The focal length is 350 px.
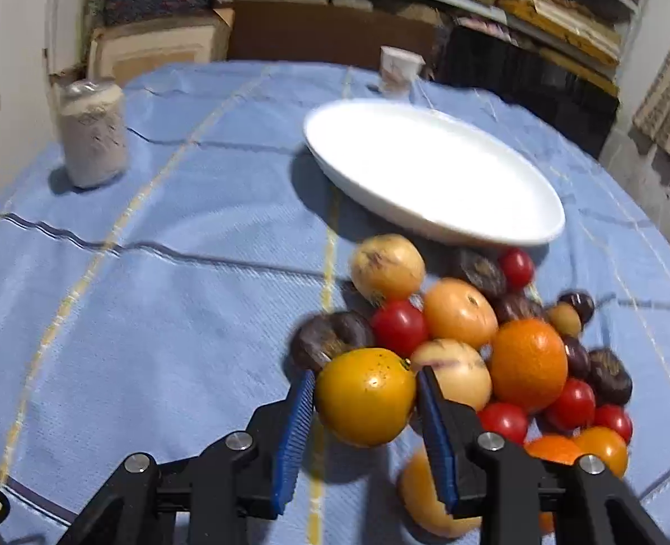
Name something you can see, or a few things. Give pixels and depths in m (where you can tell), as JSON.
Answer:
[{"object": "yellow-orange round fruit", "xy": [365, 396], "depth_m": 0.105}, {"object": "black cable", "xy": [3, 503]}, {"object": "white oval plate", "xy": [436, 175], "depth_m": 0.326}]

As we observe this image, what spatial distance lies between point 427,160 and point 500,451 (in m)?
0.332

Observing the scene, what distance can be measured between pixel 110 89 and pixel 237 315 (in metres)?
0.230

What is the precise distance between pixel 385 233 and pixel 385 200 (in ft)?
0.134

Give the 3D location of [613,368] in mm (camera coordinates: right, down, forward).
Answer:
(179, 60, 162)

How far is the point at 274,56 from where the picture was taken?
46.50 inches

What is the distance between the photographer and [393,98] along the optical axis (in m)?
0.544

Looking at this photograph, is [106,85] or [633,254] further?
[633,254]

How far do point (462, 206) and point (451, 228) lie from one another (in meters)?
0.098

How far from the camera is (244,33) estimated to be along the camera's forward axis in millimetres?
1109

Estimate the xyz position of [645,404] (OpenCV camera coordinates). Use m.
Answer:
(0.227, 0.095, 0.162)

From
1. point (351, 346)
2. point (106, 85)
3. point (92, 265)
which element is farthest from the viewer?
point (106, 85)

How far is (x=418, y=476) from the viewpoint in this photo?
10.8 centimetres

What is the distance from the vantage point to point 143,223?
0.733 ft

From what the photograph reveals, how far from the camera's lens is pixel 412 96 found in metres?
0.575

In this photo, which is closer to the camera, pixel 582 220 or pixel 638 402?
pixel 638 402

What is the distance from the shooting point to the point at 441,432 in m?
0.077

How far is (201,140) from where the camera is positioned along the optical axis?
32.6 cm
